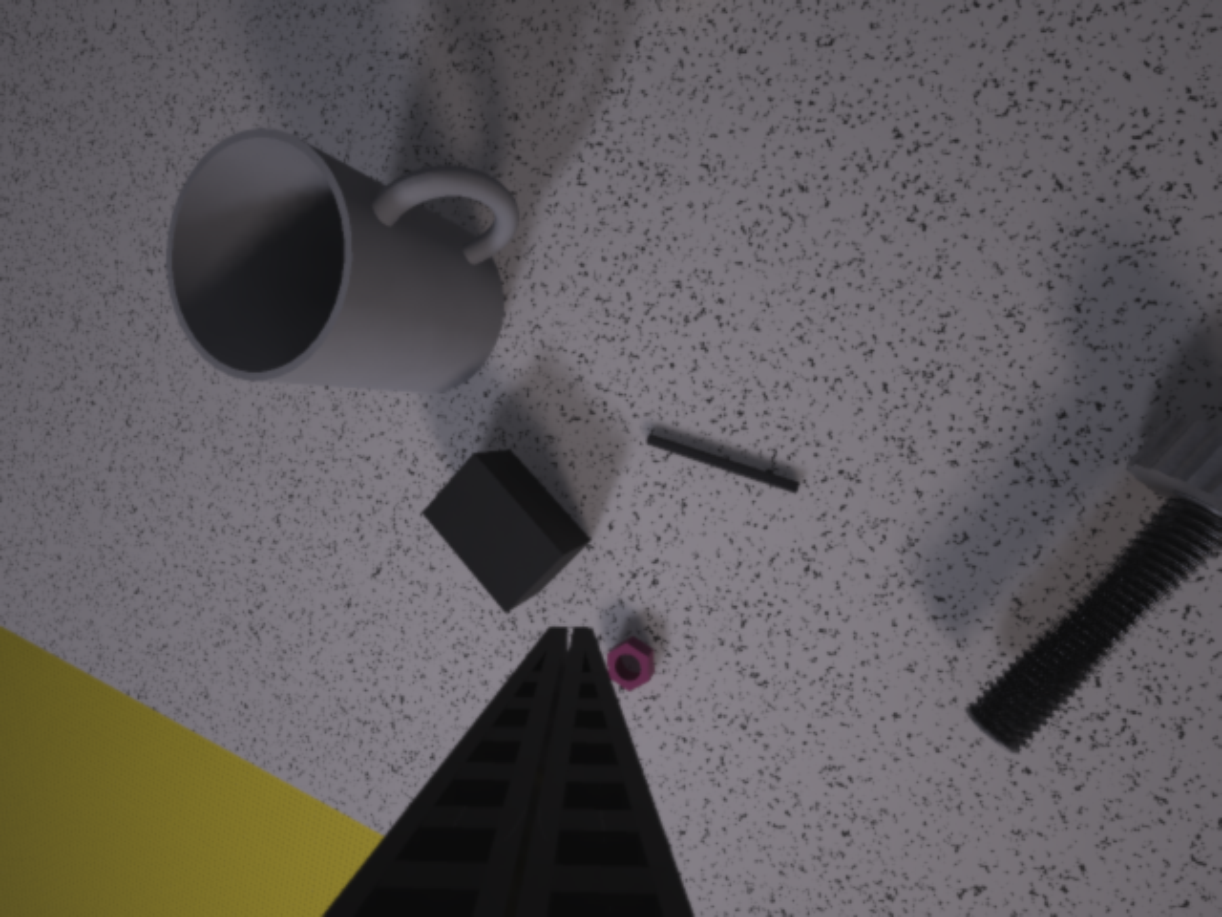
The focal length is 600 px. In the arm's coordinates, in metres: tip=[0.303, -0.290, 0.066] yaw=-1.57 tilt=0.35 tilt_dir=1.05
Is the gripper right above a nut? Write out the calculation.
Nut: at (627, 675)
Going straight down, the gripper lands at: (708, 520)
Gap right in the picture: about -0.035 m
Gap up in the picture: about -0.073 m
Picture right, in the arm's axes = (cos(yaw), sin(yaw)) = (cos(-1.57), sin(-1.57)) = (0.001, -1.000)
Picture up, in the arm's axes = (-sin(yaw), cos(yaw)) = (1.000, 0.001)
Move = gap right * picture right + gap up * picture up = -0.035 * (0.001, -1.000) + (-0.073) * (1.000, 0.001) = (-0.073, 0.035) m
Target = tip + move = (0.303, -0.290) + (-0.073, 0.035) = (0.230, -0.255) m
Distance to move = sqrt((-0.073)^2 + 0.035^2) = 0.081 m
Lined up (within 0.02 m)? 0.081 >= 0.02, so no
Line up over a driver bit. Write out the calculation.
Driver bit: at (724, 463)
Going straight down, the gripper lands at: (708, 520)
Gap right in the picture: about 0.007 m
Gap up in the picture: about 0.026 m
Picture right, in the arm's axes = (cos(yaw), sin(yaw)) = (cos(-1.57), sin(-1.57)) = (0.001, -1.000)
Picture up, in the arm's axes = (-sin(yaw), cos(yaw)) = (1.000, 0.001)
Move = gap right * picture right + gap up * picture up = 0.007 * (0.001, -1.000) + 0.026 * (1.000, 0.001) = (0.026, -0.007) m
Target = tip + move = (0.303, -0.290) + (0.026, -0.007) = (0.329, -0.297) m
Distance to move = sqrt(0.026^2 + (-0.007)^2) = 0.027 m
Lined up already (within 0.02 m)? 0.027 >= 0.02, so no
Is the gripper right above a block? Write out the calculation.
Block: at (505, 526)
Going straight down, the gripper lands at: (708, 520)
Gap right in the picture: about -0.082 m
Gap up in the picture: about -0.002 m
Picture right, in the arm's axes = (cos(yaw), sin(yaw)) = (cos(-1.57), sin(-1.57)) = (0.001, -1.000)
Picture up, in the arm's axes = (-sin(yaw), cos(yaw)) = (1.000, 0.001)
Move = gap right * picture right + gap up * picture up = -0.082 * (0.001, -1.000) + (-0.002) * (1.000, 0.001) = (-0.002, 0.082) m
Target = tip + move = (0.303, -0.290) + (-0.002, 0.082) = (0.301, -0.208) m
Distance to move = sqrt((-0.002)^2 + 0.082^2) = 0.082 m
Lined up (within 0.02 m)? 0.082 >= 0.02, so no
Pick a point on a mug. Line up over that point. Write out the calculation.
Mug: at (289, 268)
Going straight down, the gripper lands at: (708, 520)
Gap right in the picture: about -0.182 m
Gap up in the picture: about 0.111 m
Picture right, in the arm's axes = (cos(yaw), sin(yaw)) = (cos(-1.57), sin(-1.57)) = (0.001, -1.000)
Picture up, in the arm's axes = (-sin(yaw), cos(yaw)) = (1.000, 0.001)
Move = gap right * picture right + gap up * picture up = -0.182 * (0.001, -1.000) + 0.111 * (1.000, 0.001) = (0.111, 0.182) m
Target = tip + move = (0.303, -0.290) + (0.111, 0.182) = (0.414, -0.108) m
Distance to move = sqrt(0.111^2 + 0.182^2) = 0.213 m
Lined up already (within 0.02 m)? 0.213 >= 0.02, so no
